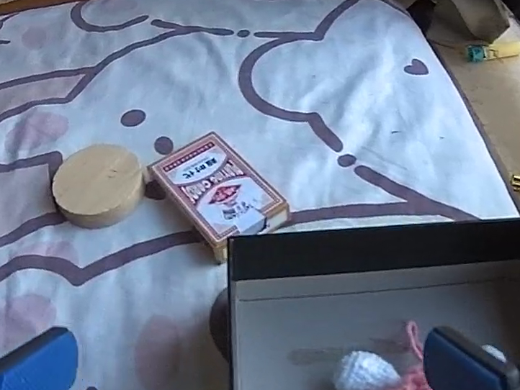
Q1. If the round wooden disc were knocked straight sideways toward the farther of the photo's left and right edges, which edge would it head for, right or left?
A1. right

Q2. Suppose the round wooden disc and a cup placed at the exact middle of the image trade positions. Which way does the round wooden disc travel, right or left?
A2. right

